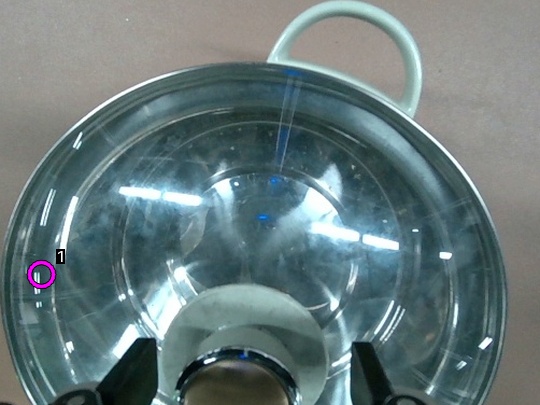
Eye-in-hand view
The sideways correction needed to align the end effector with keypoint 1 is four inches left.
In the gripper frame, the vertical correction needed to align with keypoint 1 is one inch up.
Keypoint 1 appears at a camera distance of eight inches.
